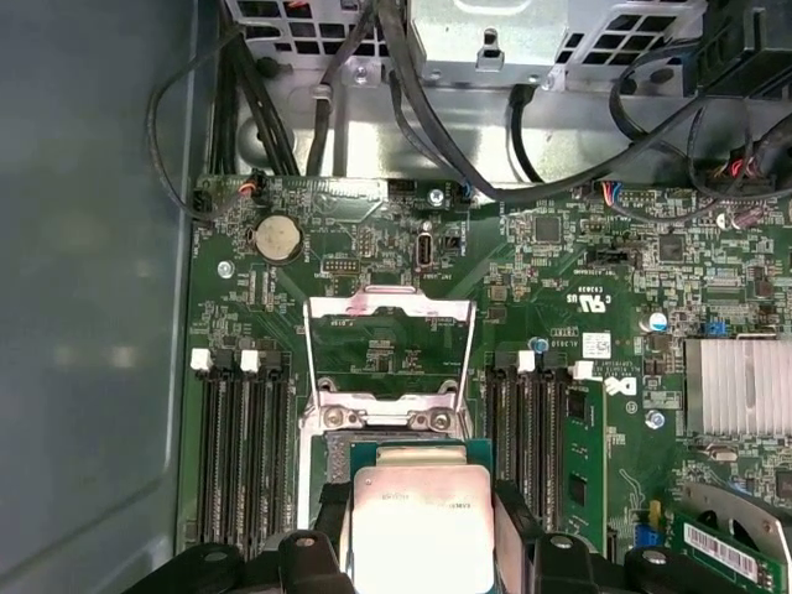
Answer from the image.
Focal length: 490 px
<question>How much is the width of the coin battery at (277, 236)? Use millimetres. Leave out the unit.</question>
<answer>21</answer>
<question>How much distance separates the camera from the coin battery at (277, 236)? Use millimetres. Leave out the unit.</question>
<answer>218</answer>
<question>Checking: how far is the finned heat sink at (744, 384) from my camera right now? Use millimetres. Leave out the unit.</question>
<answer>211</answer>
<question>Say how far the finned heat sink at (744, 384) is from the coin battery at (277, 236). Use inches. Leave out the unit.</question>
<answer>8.4</answer>
